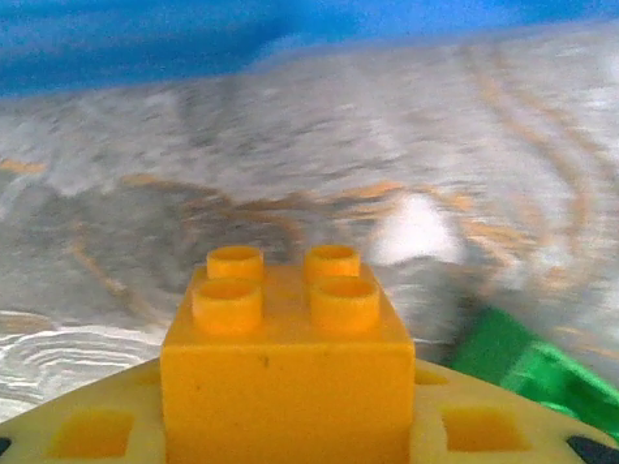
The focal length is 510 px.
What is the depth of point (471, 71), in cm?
11.6
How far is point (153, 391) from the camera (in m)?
0.07
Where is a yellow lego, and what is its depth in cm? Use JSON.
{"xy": [286, 395], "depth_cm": 6.1}
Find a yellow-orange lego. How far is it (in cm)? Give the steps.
Position in the image: (288, 361)
Edges: (162, 375), (413, 375)
Apparent span = 413 - 162 = 251 px
Actual span ≈ 3.0 cm
Depth = focal length * actual span / apparent span = 510 * 3.0 / 251 = 6.1 cm
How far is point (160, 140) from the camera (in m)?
0.11
